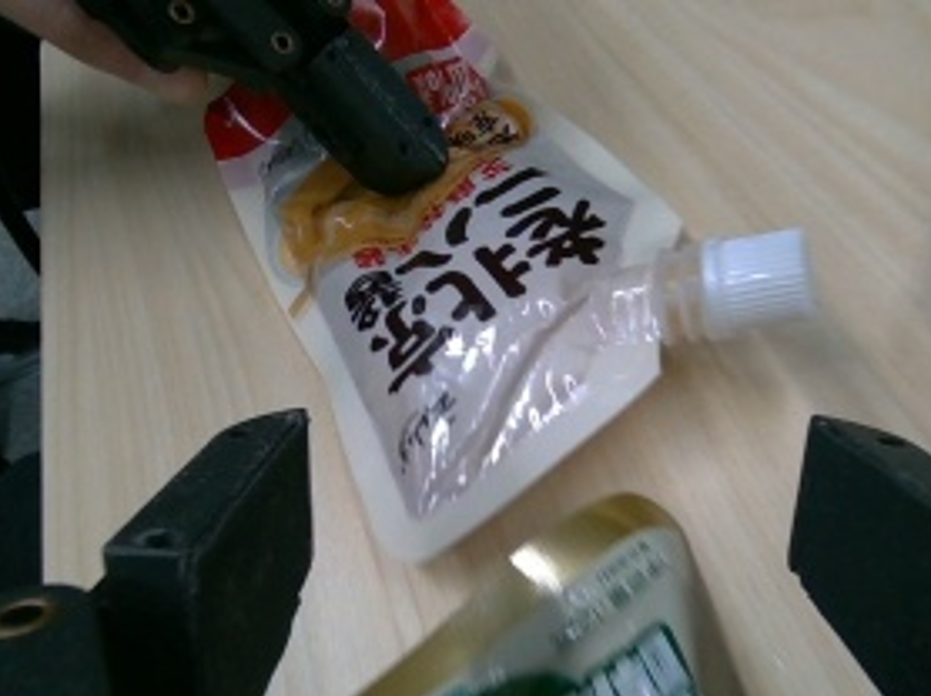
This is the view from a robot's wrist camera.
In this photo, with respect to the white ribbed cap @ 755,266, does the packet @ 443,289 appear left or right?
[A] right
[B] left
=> B
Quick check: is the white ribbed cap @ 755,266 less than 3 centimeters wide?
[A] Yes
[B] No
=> A
